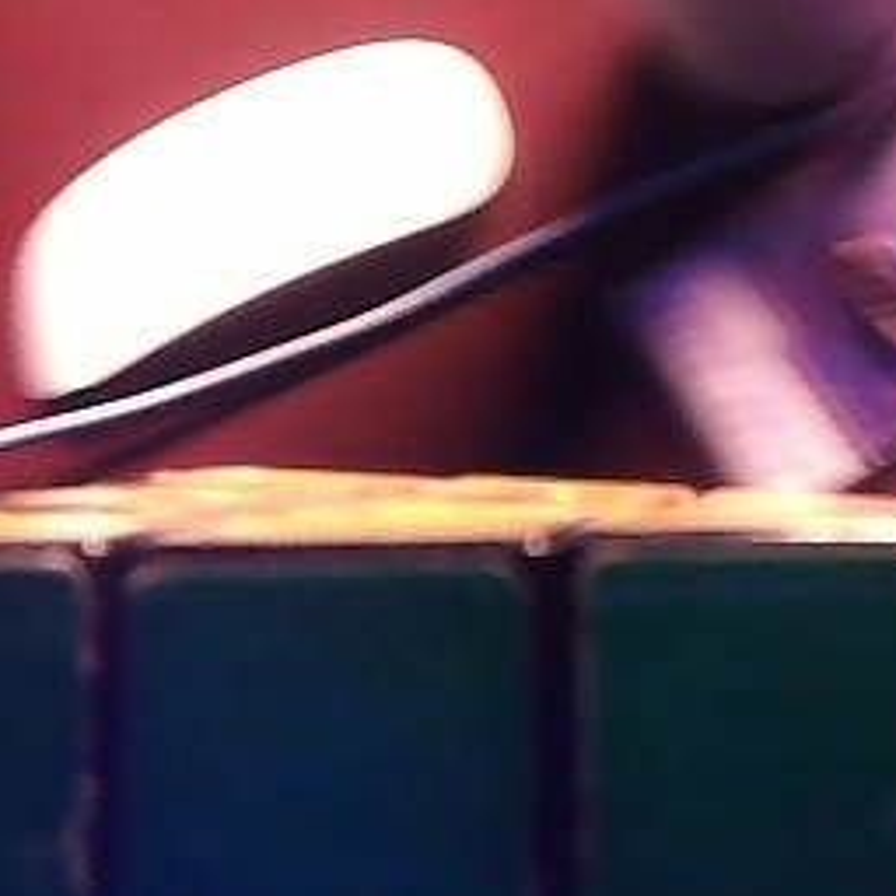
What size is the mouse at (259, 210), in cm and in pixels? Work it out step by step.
Actual size ≈ 12.6 cm
Edge pixels: (12, 313), (506, 108)
Apparent size = √((506 − 12)² + (313 − 108)²) = 535 px
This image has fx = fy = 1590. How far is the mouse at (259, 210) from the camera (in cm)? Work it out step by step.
Depth = focal length × actual size ÷ apparent size = 1590 × 12.6 ÷ 535 = 37.4 cm
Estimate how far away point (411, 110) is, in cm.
35.0
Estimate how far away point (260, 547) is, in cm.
7.4
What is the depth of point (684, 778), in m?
0.069
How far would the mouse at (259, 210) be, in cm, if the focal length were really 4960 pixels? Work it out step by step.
Depth = focal length × actual size ÷ apparent size = 4960 × 12.6 ÷ 535 = 116.8 cm
